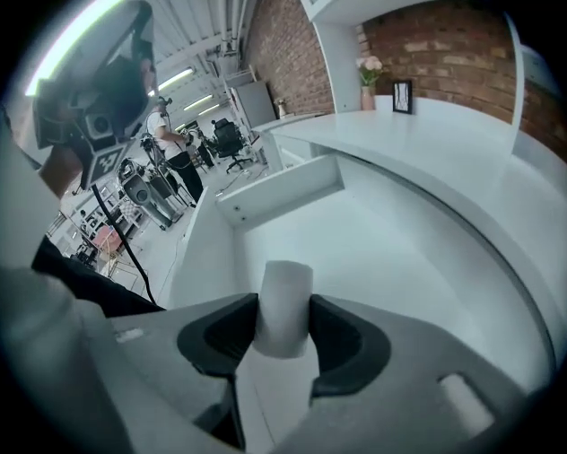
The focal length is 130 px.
Which one's nearer, the small white roll at column 285, row 283 or pixel column 171, row 248?
(A) pixel column 171, row 248 (B) the small white roll at column 285, row 283
Answer:
(B) the small white roll at column 285, row 283
In this image, which is closer: the open drawer at column 282, row 189 or pixel column 319, row 269?
(A) pixel column 319, row 269 (B) the open drawer at column 282, row 189
Answer:
(A) pixel column 319, row 269
Under 6.1 in from the camera, pixel column 305, row 241?
(A) No (B) Yes
Answer:
(A) No
Estimate the real-world distance between the open drawer at column 282, row 189 and the small white roll at column 285, row 283.
(A) 3.9 in (B) 2.7 in (C) 8.6 in (D) 5.8 in
Answer:
(C) 8.6 in
I'm checking: pixel column 219, row 313 further than 1.9 in from the camera?
(A) Yes (B) No
Answer:
(A) Yes
Checking: how far is pixel column 161, row 258 from my camera right now?
(A) 56.6 in (B) 86.4 in
Answer:
(A) 56.6 in
